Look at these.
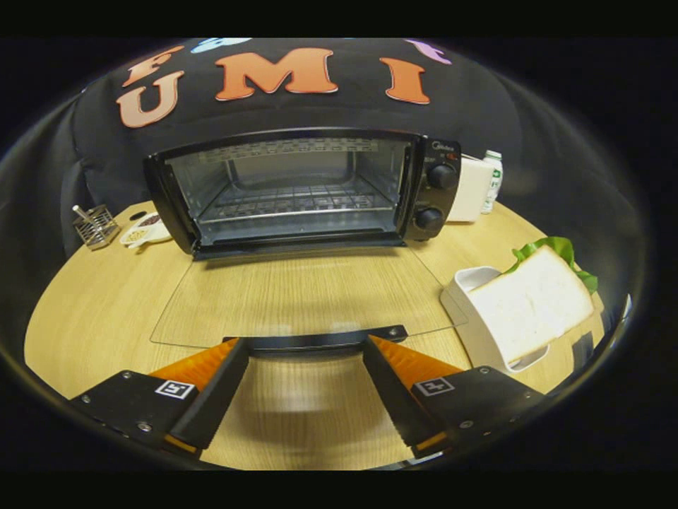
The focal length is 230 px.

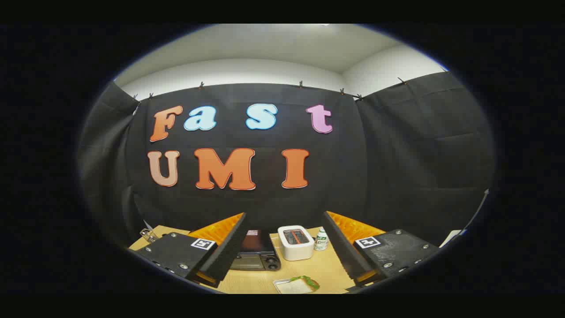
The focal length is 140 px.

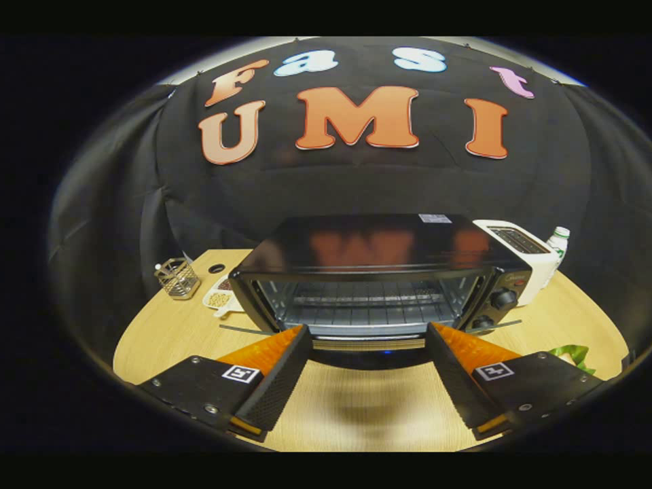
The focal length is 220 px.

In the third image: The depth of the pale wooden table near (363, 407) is 0.216 m.
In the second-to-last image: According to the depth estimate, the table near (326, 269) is 0.386 m from the camera.
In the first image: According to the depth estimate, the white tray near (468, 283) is 0.243 m from the camera.
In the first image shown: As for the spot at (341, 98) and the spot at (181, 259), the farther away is the spot at (341, 98).
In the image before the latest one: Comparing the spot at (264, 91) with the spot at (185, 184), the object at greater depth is the spot at (264, 91).
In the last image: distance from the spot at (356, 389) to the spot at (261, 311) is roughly 0.185 m
